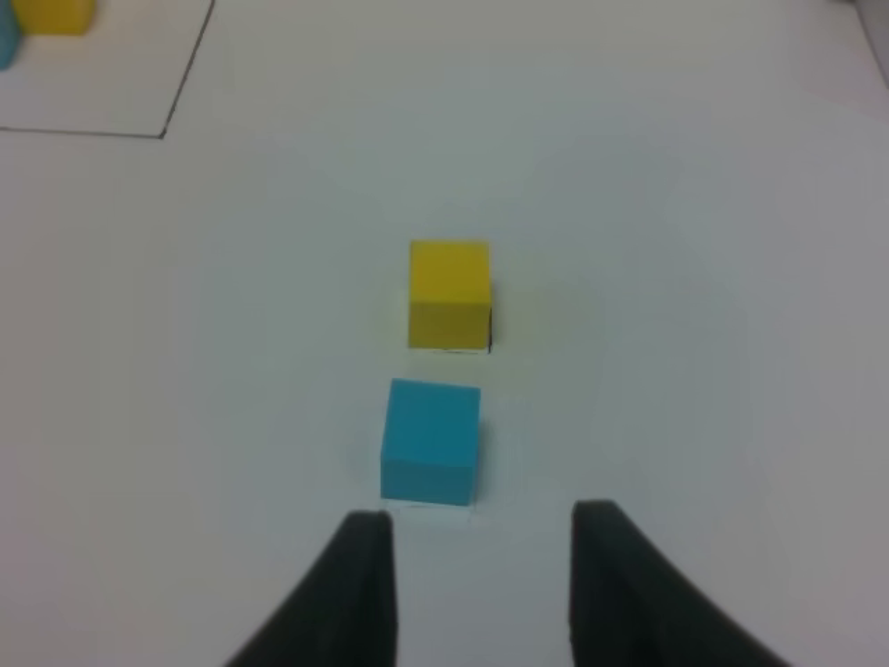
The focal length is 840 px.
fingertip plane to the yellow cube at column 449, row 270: 30.2 centimeters
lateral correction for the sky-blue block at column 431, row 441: left 0.3 centimeters
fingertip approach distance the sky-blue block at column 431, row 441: 22.0 centimeters
